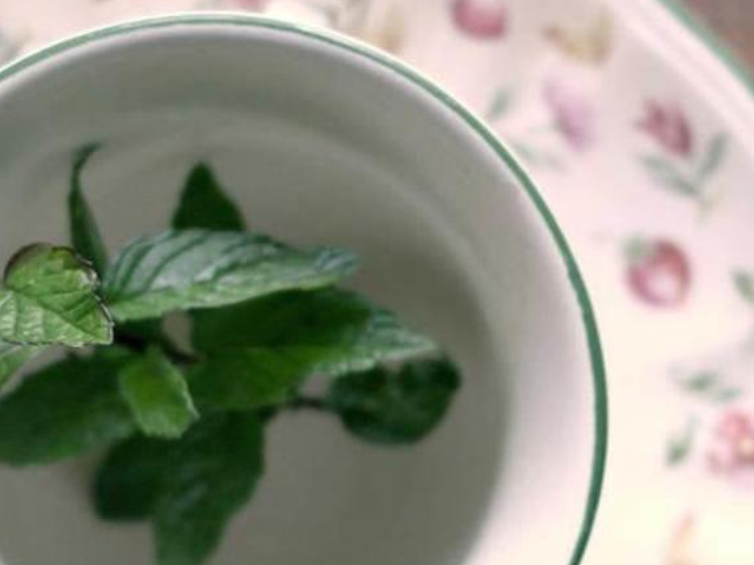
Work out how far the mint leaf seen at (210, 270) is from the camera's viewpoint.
Estimated at 28.2 cm.
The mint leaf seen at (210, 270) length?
Best guess, 2.7 cm.
